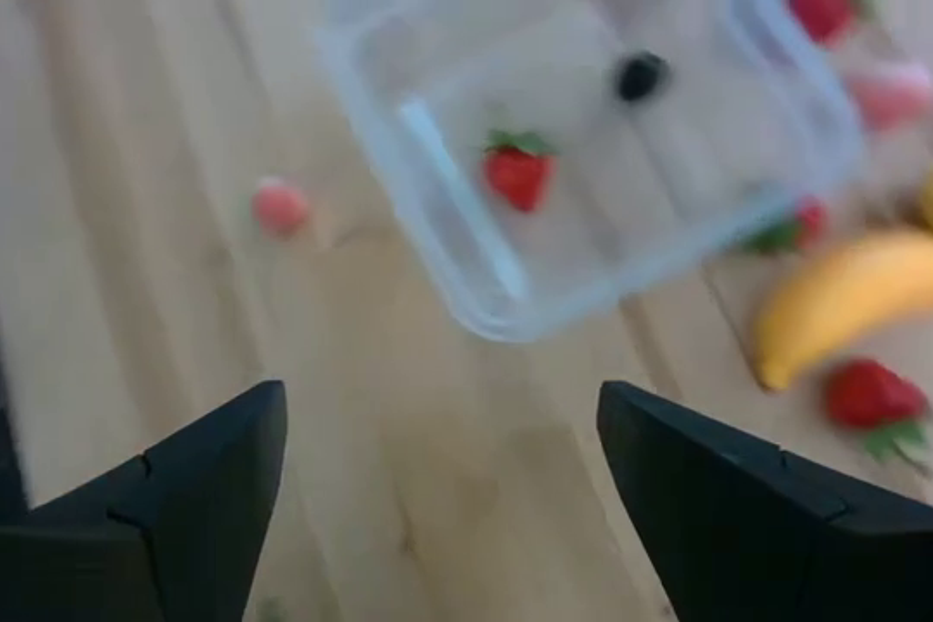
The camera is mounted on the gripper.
In camera coordinates, the banana at 885,277 has a depth of 23 centimeters.
To grasp the pink berry at 279,199, the jaws have to slide left.
Aligning the TCP with the banana at 885,277 requires a shift to the right.
The distance between the lens and the pink berry at 279,199 is 28 centimeters.
